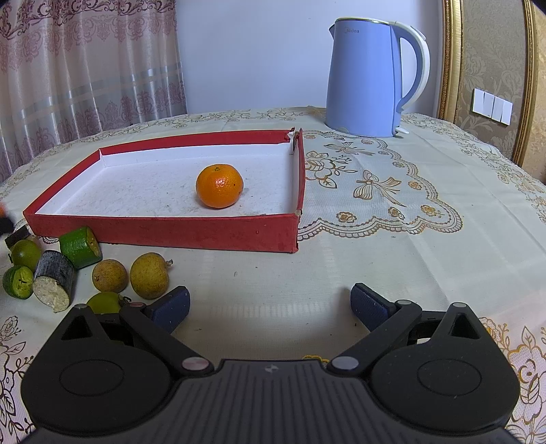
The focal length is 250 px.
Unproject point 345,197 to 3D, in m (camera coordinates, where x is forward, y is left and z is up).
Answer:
(0.244, -0.073, 0.030)

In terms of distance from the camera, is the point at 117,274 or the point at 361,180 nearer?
the point at 117,274

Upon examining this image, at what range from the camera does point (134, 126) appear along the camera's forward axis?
1.807 ft

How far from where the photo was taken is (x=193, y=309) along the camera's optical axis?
14.6 cm

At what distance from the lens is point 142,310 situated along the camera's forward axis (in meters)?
0.088

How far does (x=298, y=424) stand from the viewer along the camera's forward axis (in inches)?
1.48

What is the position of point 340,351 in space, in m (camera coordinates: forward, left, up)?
(0.121, -0.037, -0.065)

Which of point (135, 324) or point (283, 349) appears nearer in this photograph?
point (135, 324)

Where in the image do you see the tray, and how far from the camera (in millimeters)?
[164, 232], 176 millimeters

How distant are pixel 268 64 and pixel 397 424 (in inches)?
45.54

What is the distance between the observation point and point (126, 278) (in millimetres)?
153

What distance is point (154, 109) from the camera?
1074 millimetres

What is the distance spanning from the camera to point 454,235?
19.1 cm

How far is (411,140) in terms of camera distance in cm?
40.0

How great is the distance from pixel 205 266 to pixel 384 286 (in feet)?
0.403

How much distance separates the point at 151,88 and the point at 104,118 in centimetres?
31.7

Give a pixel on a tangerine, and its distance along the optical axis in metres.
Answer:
(219, 186), 0.213 metres

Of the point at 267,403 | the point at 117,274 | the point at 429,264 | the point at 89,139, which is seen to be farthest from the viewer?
the point at 89,139

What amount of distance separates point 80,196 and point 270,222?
276 mm
